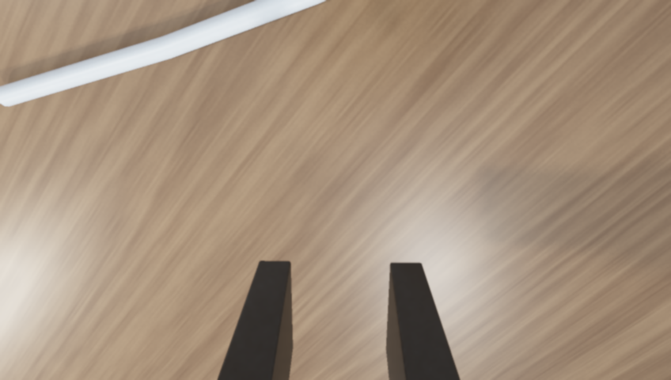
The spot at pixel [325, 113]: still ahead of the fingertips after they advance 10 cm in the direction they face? No
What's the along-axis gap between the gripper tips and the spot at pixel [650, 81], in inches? 1.8 in
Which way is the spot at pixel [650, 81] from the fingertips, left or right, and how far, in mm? 82 mm right
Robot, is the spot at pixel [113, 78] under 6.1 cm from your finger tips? No
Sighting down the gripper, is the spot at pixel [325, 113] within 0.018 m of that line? No
